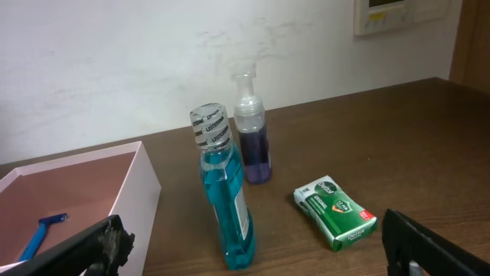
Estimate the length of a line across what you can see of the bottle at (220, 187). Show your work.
Physical span ≈ 3.4 cm
Opposite edges: (205, 190), (242, 183)
Span in pixels = sqrt((242 - 205)^2 + (190 - 183)^2) = 38 px
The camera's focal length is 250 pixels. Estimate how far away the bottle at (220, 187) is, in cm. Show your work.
Distance from the camera = focal length * physical span / span in pixels = 250 * 3.4 / 38 = 22.4 cm
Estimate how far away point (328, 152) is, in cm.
43.2
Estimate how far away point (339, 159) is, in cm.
40.7
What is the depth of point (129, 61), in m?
0.550
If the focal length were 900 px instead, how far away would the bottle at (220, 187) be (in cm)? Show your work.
Distance from the camera = focal length * physical span / span in pixels = 900 * 3.4 / 38 = 80.5 cm
